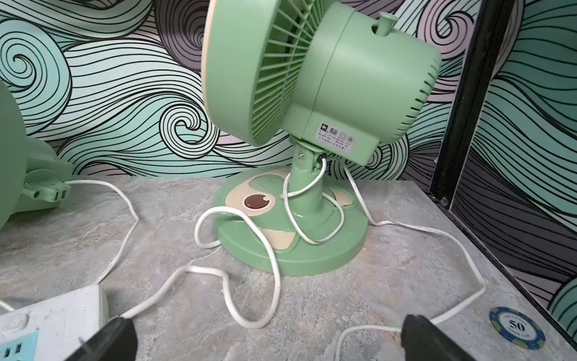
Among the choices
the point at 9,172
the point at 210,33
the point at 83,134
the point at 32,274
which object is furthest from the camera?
the point at 83,134

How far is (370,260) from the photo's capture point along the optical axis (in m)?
0.357

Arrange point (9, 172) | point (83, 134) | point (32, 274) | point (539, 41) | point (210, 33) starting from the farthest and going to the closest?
point (83, 134)
point (539, 41)
point (32, 274)
point (9, 172)
point (210, 33)

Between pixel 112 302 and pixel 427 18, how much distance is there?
558 mm

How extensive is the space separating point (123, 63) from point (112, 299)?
0.348 meters

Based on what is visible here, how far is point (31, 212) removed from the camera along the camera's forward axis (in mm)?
411

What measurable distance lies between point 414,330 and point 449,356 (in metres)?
0.017

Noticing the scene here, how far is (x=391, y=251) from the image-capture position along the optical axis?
374 mm

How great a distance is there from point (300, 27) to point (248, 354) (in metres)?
0.265

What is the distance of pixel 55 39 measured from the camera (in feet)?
1.349

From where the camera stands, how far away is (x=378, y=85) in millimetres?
259

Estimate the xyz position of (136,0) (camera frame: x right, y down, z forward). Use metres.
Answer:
(-0.233, -0.257, 0.398)

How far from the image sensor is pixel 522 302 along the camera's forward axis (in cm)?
31.6

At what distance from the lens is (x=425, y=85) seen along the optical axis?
256 millimetres

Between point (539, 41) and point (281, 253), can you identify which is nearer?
point (281, 253)

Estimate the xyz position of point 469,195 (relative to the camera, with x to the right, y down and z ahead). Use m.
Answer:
(0.310, 0.024, 0.517)

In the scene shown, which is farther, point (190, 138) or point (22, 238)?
point (190, 138)

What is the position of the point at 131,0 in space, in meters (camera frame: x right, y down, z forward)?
(-0.242, -0.258, 0.397)

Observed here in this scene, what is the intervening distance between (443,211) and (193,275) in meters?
0.407

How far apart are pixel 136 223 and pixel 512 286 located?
47.2 cm

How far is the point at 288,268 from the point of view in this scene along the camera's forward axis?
319 mm

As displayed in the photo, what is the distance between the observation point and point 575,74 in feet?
1.157

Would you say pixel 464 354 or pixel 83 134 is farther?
pixel 83 134
